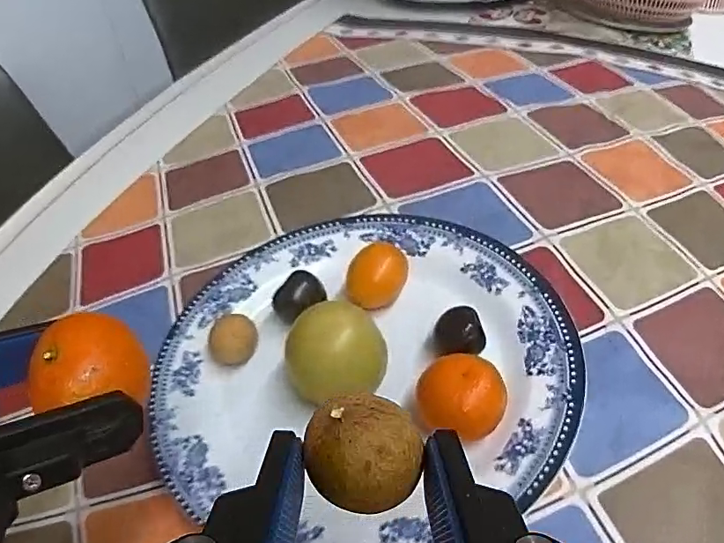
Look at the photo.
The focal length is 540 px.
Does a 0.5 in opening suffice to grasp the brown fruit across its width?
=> no
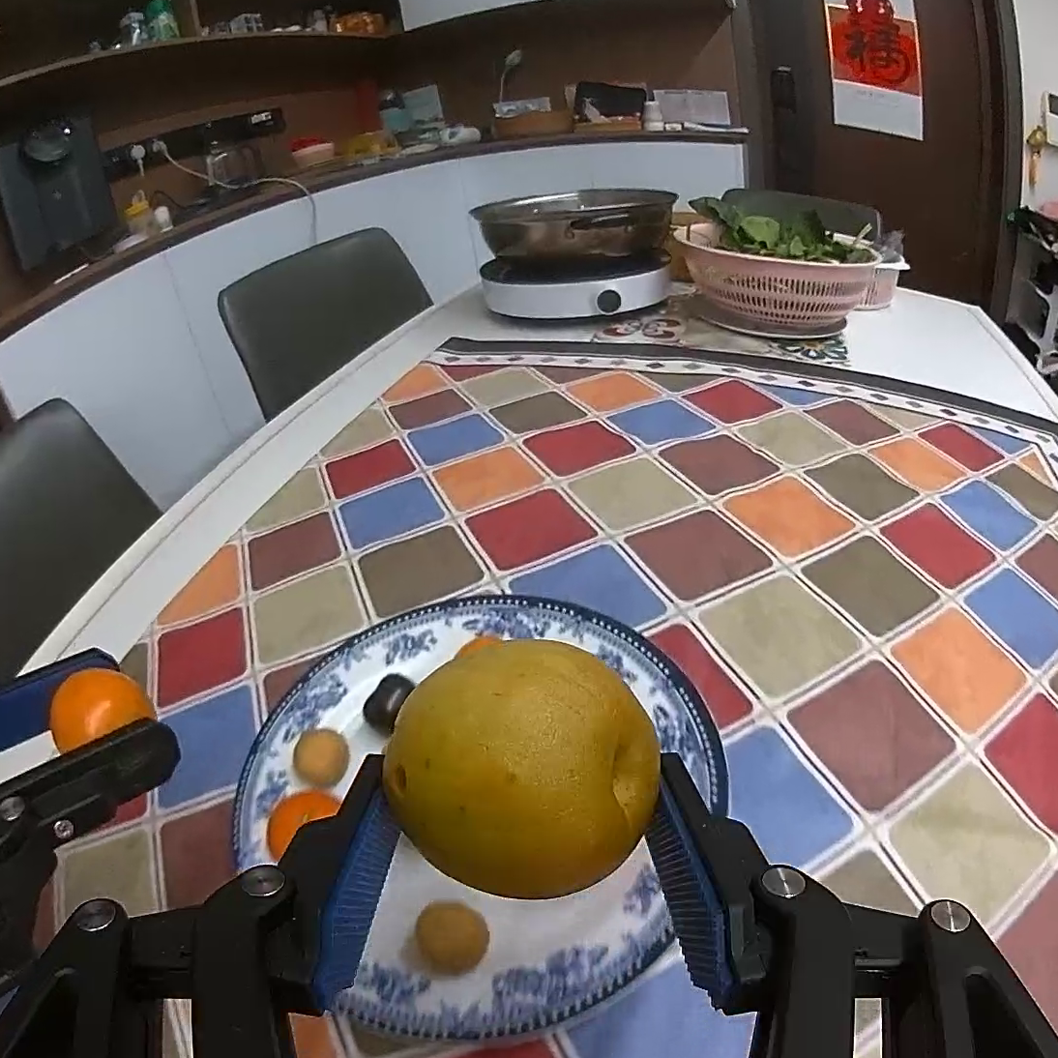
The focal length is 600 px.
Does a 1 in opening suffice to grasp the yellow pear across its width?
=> no
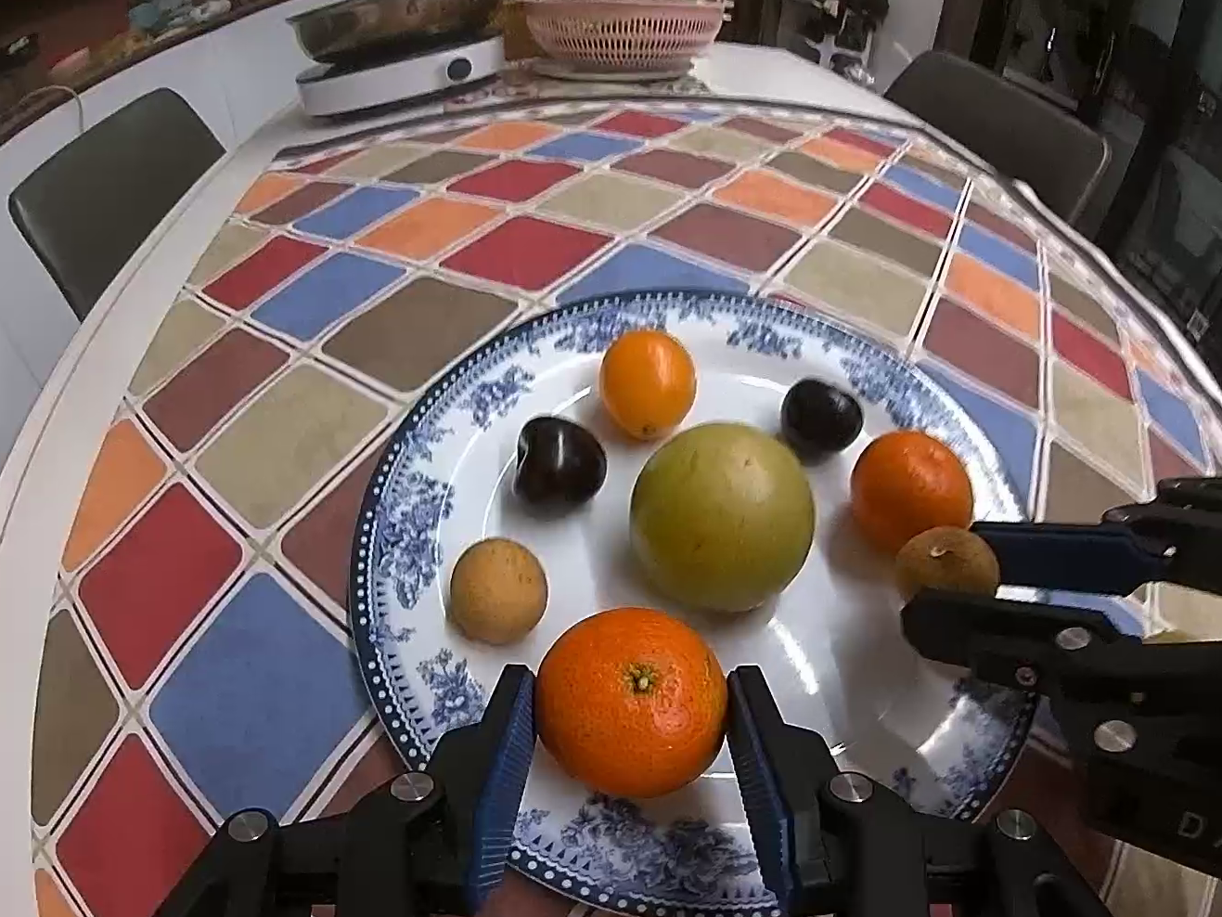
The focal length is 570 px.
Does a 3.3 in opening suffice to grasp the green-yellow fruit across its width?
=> yes
